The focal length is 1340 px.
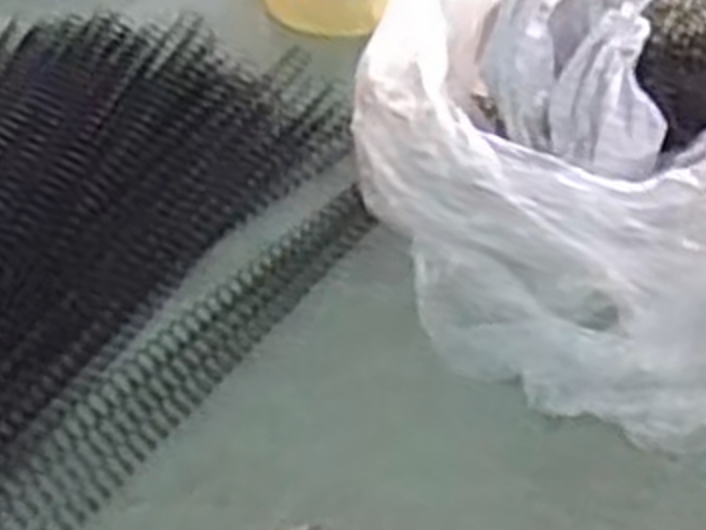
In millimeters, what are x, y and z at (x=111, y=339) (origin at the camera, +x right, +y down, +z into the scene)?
(-95, 30, 573)

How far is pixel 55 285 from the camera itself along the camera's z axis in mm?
589

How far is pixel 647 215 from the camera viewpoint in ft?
1.631

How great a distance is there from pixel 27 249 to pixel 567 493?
10.01 inches

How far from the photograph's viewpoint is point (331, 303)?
580 millimetres

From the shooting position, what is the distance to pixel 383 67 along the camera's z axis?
55.6cm

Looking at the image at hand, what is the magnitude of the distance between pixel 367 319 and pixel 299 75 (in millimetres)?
180

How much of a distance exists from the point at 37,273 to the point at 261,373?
10.5 cm

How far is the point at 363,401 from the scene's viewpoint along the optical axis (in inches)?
21.04

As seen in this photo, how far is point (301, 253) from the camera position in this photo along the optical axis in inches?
23.70

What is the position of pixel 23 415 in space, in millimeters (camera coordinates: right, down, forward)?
(-124, 58, 552)

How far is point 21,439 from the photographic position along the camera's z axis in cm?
54.6

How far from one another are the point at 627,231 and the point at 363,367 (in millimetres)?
123

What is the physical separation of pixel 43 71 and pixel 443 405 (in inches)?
10.96

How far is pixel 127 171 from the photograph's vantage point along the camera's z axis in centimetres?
64.0

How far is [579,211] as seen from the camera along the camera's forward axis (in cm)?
49.9

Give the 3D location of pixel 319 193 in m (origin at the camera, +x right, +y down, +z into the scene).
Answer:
(-0.014, -0.033, 0.636)
